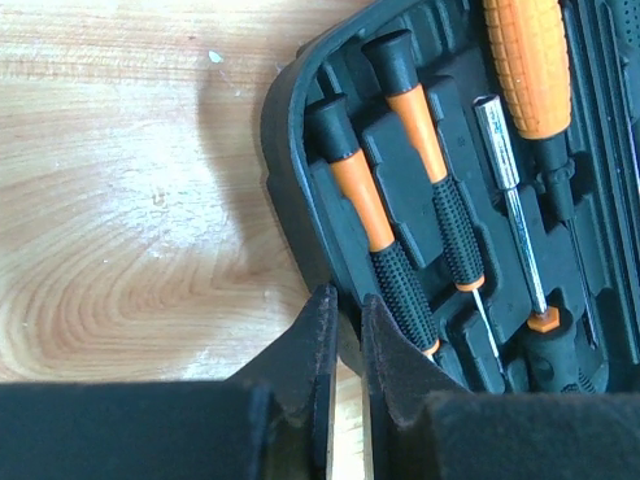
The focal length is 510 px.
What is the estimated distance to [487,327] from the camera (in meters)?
0.192

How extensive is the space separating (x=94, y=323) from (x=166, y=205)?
3.6 cm

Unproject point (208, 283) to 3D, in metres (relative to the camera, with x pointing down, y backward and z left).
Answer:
(0.013, -0.151, 0.033)

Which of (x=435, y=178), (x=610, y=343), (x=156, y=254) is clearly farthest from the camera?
(x=610, y=343)

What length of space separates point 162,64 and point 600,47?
0.170 metres

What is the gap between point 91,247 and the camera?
132mm

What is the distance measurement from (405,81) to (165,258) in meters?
0.086

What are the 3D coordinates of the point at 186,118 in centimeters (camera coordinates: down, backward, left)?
(-3.3, -14.1, 3.6)

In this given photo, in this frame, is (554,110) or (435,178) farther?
(554,110)

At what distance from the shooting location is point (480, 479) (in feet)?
0.098

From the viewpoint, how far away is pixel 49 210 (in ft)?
0.414

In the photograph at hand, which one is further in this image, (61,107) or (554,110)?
(554,110)

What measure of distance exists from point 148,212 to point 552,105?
0.146 meters

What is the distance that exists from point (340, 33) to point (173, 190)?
6.1 centimetres

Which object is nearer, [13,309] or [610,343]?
[13,309]

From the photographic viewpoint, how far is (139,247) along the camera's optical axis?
0.139 m

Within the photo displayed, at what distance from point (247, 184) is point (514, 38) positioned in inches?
4.14

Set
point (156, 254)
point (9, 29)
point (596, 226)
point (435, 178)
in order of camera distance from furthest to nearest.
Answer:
point (596, 226) → point (435, 178) → point (156, 254) → point (9, 29)

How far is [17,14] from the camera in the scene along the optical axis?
117 millimetres

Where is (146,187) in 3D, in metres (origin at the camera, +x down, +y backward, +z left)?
(-0.014, -0.138, 0.046)

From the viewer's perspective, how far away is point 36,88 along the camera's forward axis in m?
0.121

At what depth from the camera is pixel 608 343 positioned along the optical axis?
0.825ft

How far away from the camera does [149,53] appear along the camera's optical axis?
0.437 feet
